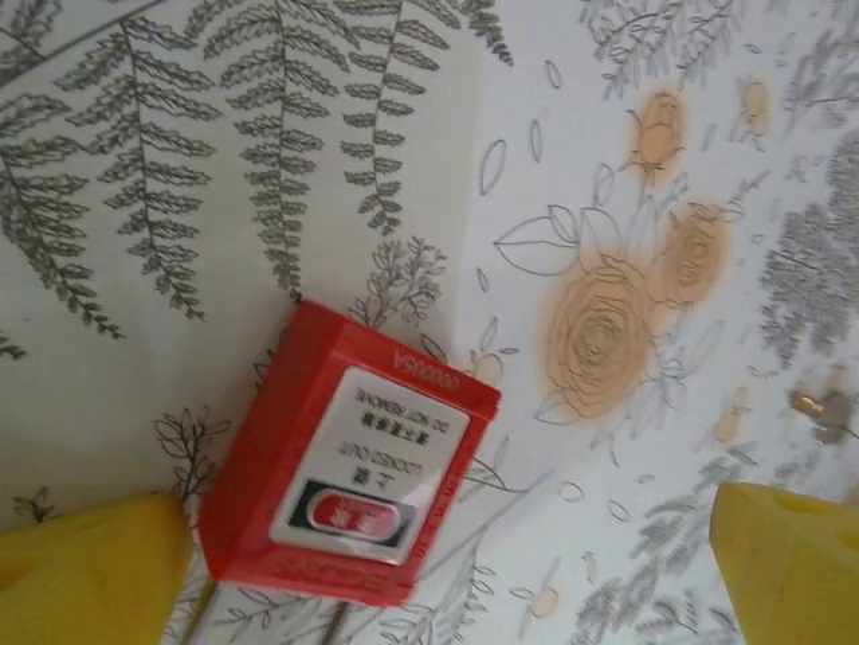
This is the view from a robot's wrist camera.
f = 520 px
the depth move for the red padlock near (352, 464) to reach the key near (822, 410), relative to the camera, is farther
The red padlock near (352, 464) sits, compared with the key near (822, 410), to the left in the photo.
